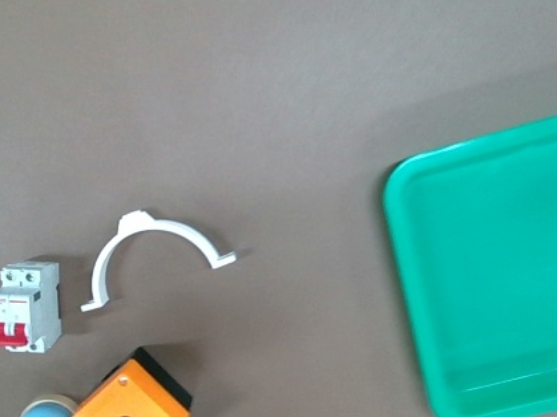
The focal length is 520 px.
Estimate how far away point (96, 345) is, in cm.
50.3
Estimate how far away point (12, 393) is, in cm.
51.7
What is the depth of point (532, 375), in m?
0.49
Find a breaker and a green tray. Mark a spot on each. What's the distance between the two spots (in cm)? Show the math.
Breaker: at (24, 306), depth ≈ 43.1 cm
Green tray: at (532, 231), depth ≈ 46.3 cm
Difference in the image plane ≈ 45.0 cm
Depth difference = 46.3 - 43.1 = 3.2 cm
Straight-line distance = √(difference in the image plane² + depth difference²) = √(45.0² + 3.2²) = 45.1 cm
